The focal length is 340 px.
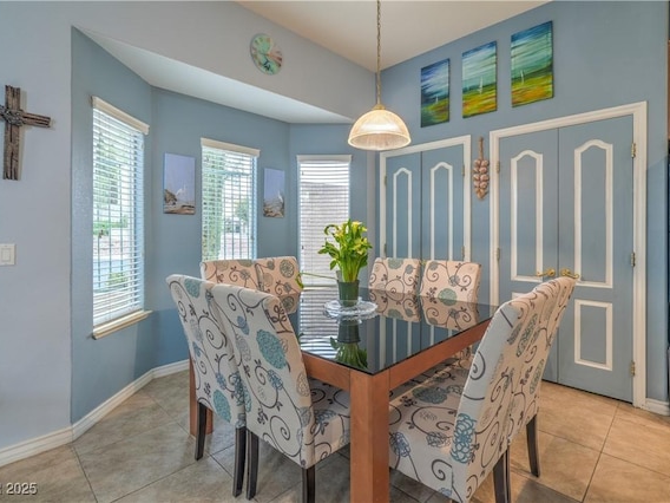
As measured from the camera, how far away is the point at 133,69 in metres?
2.73

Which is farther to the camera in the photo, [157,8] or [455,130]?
[455,130]

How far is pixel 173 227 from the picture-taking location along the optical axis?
10.5ft

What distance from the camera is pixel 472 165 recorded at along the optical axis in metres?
3.25

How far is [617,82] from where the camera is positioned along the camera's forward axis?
2453 mm

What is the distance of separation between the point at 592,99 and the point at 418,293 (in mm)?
2002

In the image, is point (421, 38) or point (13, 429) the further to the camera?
point (421, 38)

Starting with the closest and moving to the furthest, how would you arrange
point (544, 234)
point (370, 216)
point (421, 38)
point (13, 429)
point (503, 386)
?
point (503, 386), point (13, 429), point (544, 234), point (421, 38), point (370, 216)

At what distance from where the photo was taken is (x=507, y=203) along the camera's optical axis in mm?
3030

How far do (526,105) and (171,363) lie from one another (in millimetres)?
3903

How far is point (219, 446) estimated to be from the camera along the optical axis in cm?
206

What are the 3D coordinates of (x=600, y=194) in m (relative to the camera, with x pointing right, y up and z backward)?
(2.03, 0.44, -2.55)

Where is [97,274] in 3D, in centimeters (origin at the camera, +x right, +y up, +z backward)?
(-166, -16, -248)

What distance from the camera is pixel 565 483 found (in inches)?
65.5

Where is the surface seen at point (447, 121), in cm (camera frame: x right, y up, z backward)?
(114, 131, -343)

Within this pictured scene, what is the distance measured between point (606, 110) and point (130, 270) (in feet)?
12.8

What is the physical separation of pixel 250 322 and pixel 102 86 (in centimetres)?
225

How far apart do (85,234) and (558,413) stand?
134 inches

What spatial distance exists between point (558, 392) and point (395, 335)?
1946 mm

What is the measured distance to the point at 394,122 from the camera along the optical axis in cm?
208

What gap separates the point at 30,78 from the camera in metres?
2.01

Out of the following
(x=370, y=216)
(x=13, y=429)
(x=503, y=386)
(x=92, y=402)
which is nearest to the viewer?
(x=503, y=386)

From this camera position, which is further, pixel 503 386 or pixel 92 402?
pixel 92 402
